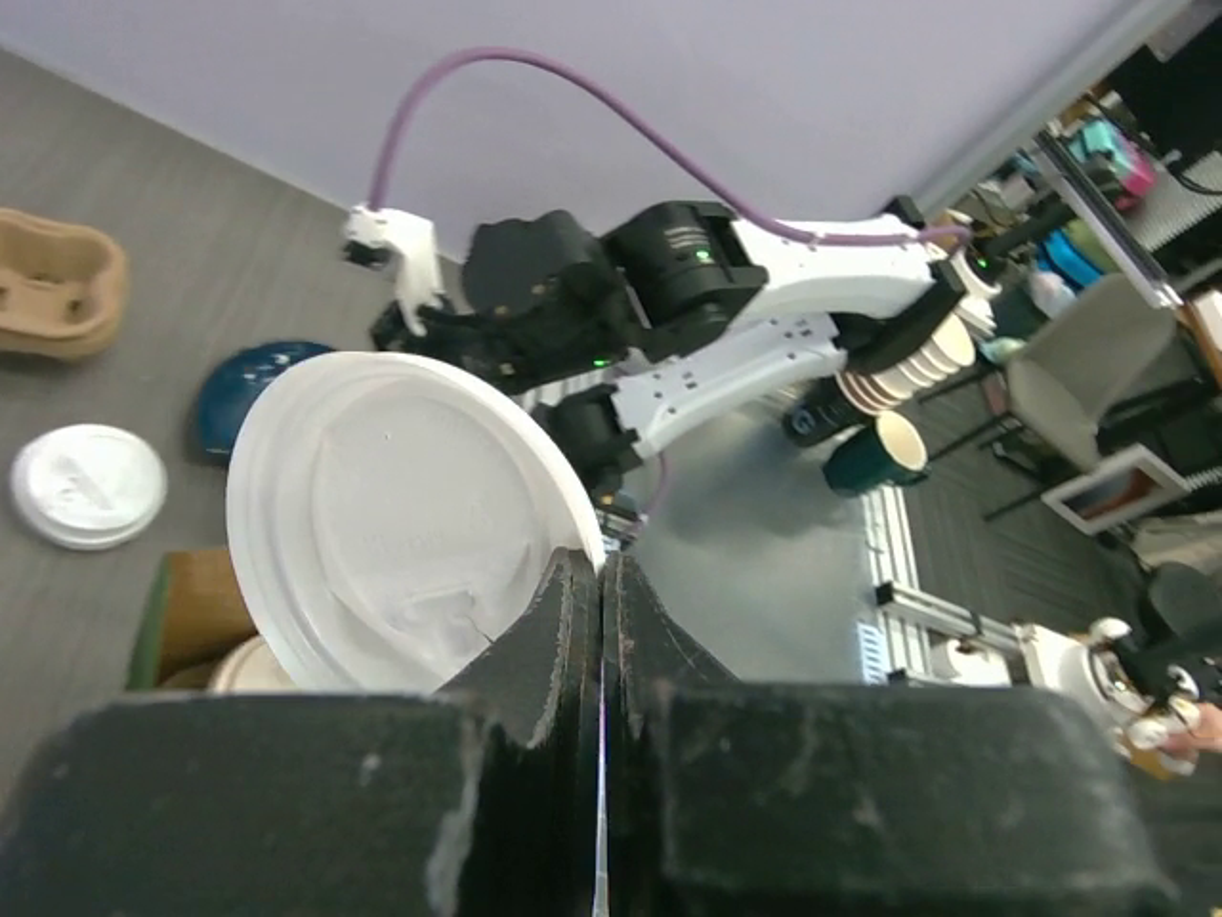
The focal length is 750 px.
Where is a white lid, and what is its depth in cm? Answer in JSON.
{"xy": [401, 505], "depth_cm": 16.6}
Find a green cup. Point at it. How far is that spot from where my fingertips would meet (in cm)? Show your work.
Where the fingertips would meet: at (595, 554), depth ~ 14.9 cm
Green cup: at (884, 453), depth ~ 89.9 cm
Ahead = object depth - fingertip depth = 89.9 - 14.9 = 75.0 cm
Right of the fingertips ~ 33.0 cm
Down from the fingertips ~ -2.9 cm
Distance = sqrt(ahead**2 + right**2 + down**2) = sqrt(75.0**2 + 33.0**2 + (-2.9)**2) = 82.0 cm
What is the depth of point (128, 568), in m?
0.533
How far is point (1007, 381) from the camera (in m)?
2.413
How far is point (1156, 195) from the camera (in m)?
3.413
